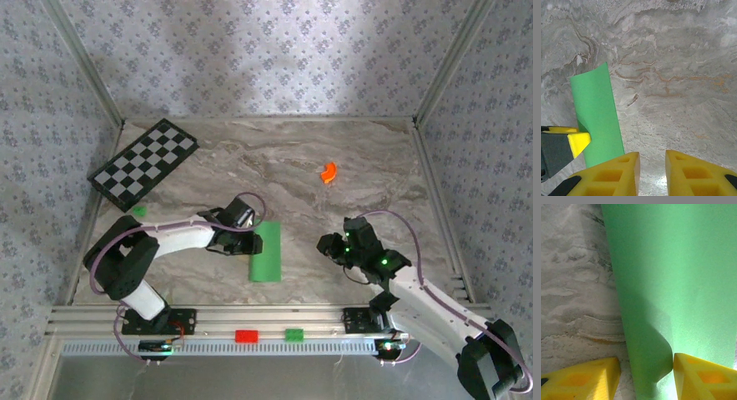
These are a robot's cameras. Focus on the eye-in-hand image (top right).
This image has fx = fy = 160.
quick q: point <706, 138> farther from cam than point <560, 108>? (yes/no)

no

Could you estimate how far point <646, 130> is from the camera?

About 18.4 cm.

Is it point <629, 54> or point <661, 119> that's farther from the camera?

Point <629, 54>, it's more distant.

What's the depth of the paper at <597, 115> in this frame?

It's 25.0 cm away.

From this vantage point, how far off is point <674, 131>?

Looks like 15.5 cm.

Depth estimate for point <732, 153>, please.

Point <732, 153> sits about 11.9 cm away.

